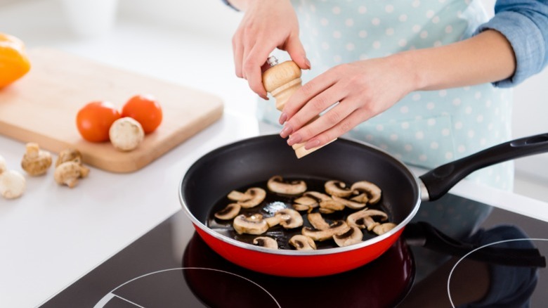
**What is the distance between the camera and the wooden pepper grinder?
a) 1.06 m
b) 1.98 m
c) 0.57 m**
a

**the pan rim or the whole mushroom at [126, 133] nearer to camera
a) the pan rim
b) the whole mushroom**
a

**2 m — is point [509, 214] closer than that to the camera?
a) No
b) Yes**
b

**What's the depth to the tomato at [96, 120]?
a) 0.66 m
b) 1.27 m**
b

